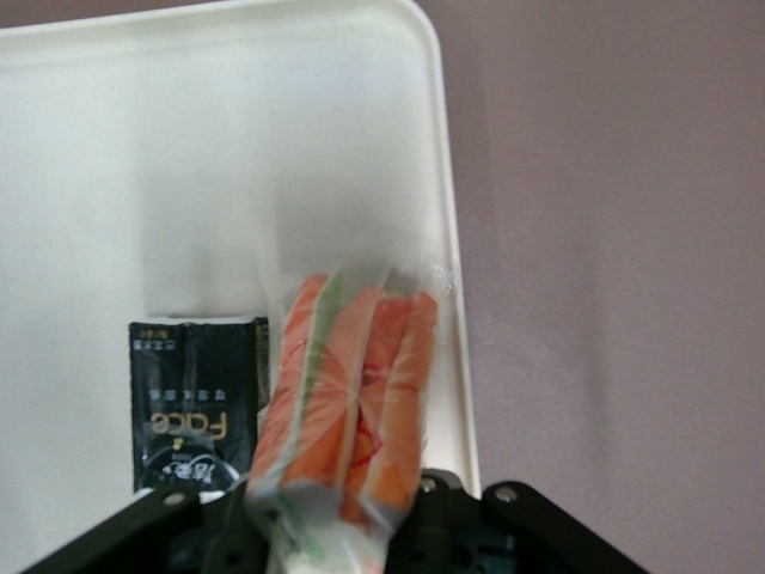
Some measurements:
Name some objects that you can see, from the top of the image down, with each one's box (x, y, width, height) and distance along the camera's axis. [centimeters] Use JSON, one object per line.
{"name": "white plastic tray", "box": [0, 0, 479, 572], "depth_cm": 21.4}
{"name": "black tissue packet", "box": [129, 318, 141, 173], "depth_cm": 18.5}

